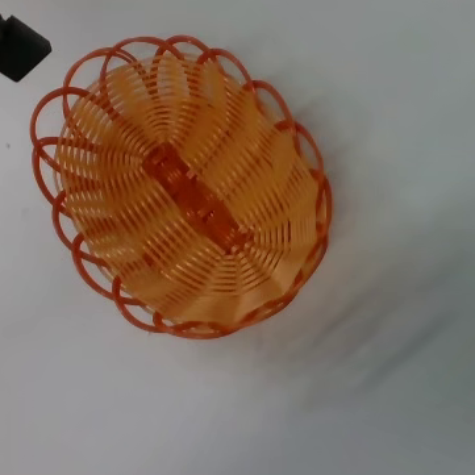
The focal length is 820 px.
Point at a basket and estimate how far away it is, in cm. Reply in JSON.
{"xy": [183, 201], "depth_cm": 34.3}
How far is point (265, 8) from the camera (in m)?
0.379
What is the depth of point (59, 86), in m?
0.398
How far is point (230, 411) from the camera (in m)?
0.354
